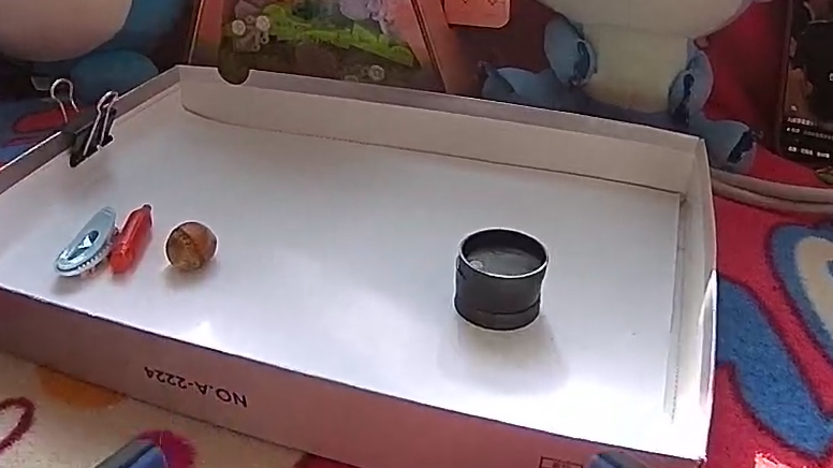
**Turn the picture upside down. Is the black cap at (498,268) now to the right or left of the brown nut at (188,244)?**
left

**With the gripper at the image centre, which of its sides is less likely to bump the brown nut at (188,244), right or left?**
right

